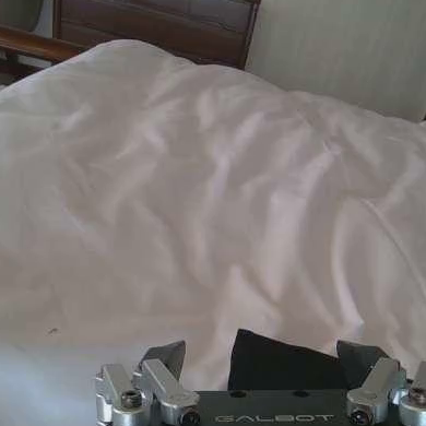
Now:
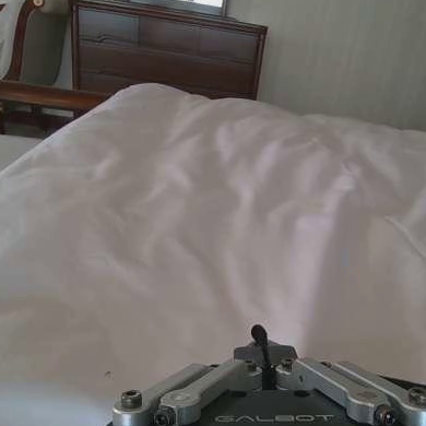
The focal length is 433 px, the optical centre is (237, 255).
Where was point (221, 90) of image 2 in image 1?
[207, 55]
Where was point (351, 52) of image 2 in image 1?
[343, 33]
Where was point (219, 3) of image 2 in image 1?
out of view
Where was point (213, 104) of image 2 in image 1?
[198, 69]
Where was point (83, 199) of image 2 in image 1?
[47, 150]
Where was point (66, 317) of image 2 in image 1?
[13, 272]
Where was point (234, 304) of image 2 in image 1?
[198, 273]
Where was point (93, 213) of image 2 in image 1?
[56, 166]
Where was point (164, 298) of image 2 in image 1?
[124, 262]
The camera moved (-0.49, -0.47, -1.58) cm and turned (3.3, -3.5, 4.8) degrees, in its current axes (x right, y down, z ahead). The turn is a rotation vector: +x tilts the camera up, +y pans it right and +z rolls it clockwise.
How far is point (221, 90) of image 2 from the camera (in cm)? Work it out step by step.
Match in image 1: (207, 55)
Lens distortion: small
Corrected for the turn = (207, 55) rotated by (-3.3, 3.5, -4.8) degrees = (219, 87)
Parallax in y = 87 - 90 = -3 px, too small to triangulate
Estimated depth ~ 271.6 cm
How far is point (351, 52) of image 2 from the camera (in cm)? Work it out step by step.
Match in image 1: (343, 33)
Lens distortion: small
Corrected for the turn = (343, 33) rotated by (-3.3, 3.5, -4.8) degrees = (350, 52)
Parallax in x = 350 - 351 = -1 px, too small to triangulate
Estimated depth ~ 312.3 cm
